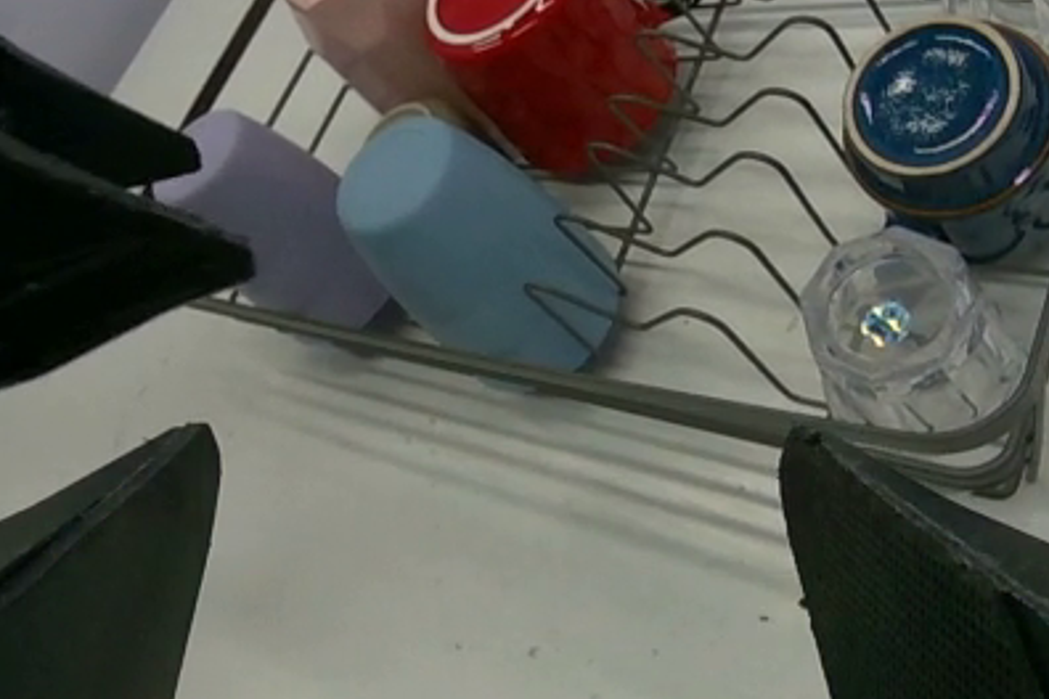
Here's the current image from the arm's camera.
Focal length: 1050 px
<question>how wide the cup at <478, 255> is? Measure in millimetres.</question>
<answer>Around 68 mm across.</answer>
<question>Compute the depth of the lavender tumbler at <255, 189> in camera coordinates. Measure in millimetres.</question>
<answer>Estimated at 447 mm.</answer>
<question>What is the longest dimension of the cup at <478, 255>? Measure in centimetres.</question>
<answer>12.3 cm end to end.</answer>
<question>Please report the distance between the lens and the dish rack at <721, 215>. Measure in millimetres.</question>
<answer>It's about 444 mm away.</answer>
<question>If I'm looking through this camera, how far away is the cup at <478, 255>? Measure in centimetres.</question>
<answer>The depth is 37.1 cm.</answer>
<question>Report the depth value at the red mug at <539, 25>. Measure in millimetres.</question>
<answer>Looks like 409 mm.</answer>
